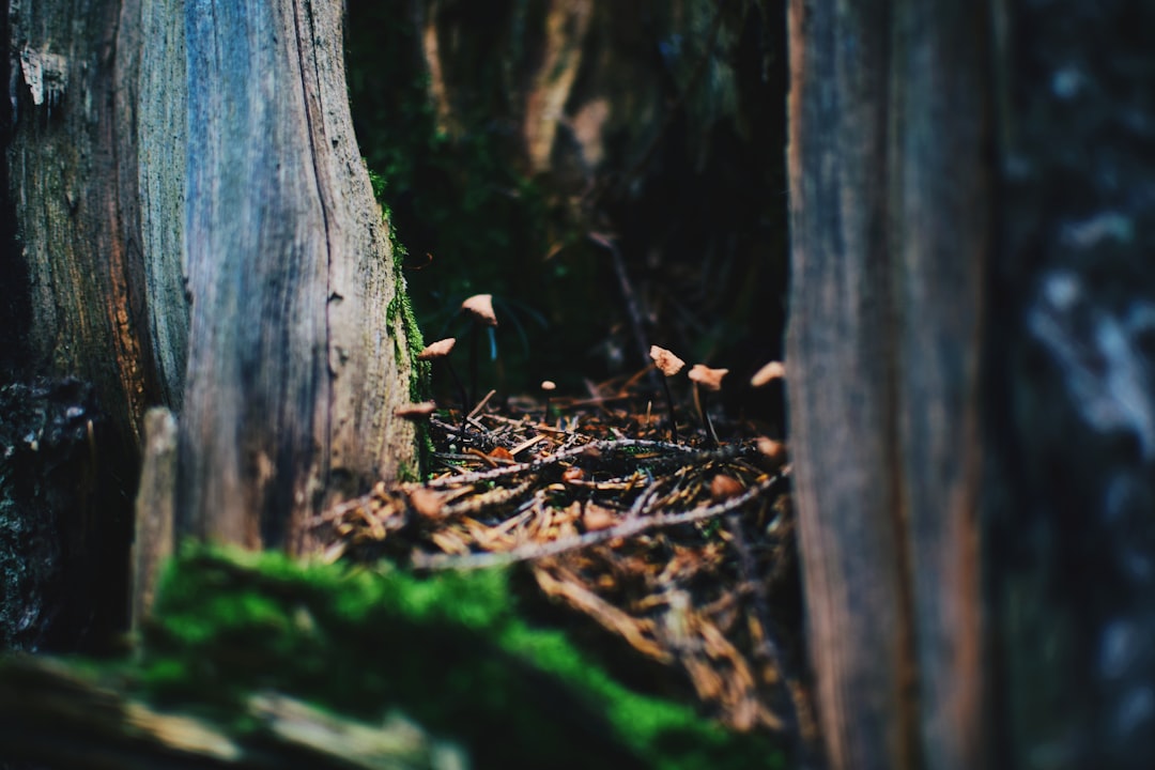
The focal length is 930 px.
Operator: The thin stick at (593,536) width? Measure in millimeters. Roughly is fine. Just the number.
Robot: 4
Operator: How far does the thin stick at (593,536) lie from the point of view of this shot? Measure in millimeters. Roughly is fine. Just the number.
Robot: 316
